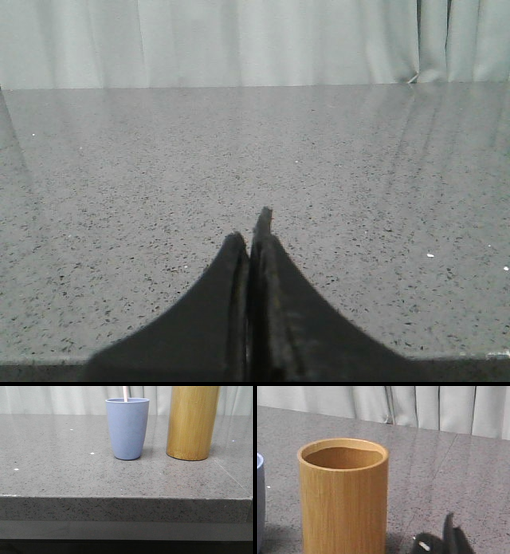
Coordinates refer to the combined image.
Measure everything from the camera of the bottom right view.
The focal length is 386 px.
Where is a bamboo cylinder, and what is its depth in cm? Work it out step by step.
Location: (343, 515)
Edge pixels: (302, 516), (386, 516)
Span in the image = 386 − 302 = 84 px
Real span ≈ 7.6 cm
Depth = focal length × real span / span in the image = 386 × 7.6 / 84 = 34.9 cm
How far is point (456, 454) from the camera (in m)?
0.718
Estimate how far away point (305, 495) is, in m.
0.341
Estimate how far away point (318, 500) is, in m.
0.333
